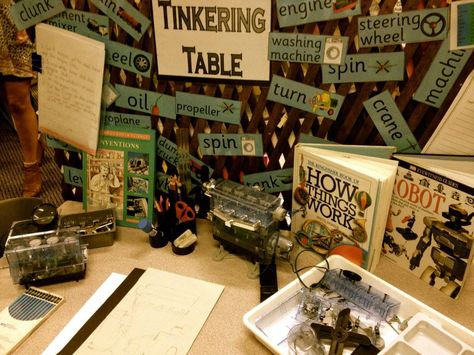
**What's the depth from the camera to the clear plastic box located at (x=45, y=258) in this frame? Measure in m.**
It's 1.384 meters away.

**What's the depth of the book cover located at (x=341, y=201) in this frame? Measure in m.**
It's 1.388 meters away.

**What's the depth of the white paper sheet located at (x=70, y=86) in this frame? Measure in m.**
It's 1.522 meters away.

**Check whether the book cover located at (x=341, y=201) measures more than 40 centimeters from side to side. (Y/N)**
N

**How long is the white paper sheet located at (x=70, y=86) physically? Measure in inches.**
Estimated 10.6 inches.

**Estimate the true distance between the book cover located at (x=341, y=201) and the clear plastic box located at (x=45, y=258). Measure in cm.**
Estimated: 61.8 centimeters.

